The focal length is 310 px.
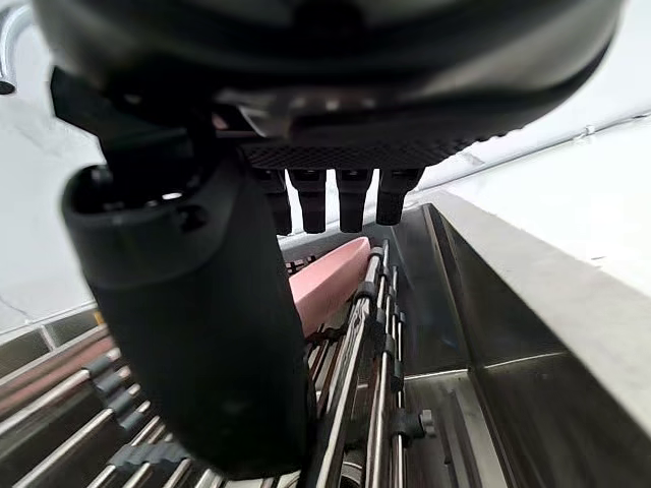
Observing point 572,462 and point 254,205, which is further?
point 572,462

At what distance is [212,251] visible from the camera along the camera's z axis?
0.176ft

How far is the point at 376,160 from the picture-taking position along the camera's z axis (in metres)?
0.08

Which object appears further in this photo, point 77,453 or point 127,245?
point 77,453

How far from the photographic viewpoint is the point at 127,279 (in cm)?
5.1

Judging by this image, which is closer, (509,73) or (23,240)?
(509,73)

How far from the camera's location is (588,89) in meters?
0.36

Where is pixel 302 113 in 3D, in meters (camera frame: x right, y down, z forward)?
(-0.006, -0.028, 0.063)

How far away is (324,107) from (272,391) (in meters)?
0.06

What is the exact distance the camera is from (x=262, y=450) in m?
0.07

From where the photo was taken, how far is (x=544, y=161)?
0.39 m

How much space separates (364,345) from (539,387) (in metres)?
0.06

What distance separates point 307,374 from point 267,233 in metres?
0.04

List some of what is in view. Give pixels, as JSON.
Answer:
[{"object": "plate", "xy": [332, 280]}]

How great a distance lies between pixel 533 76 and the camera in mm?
61

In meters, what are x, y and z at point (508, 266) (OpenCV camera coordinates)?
(0.052, 0.005, 0.090)

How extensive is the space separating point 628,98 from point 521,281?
450 mm

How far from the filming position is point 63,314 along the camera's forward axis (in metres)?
0.59
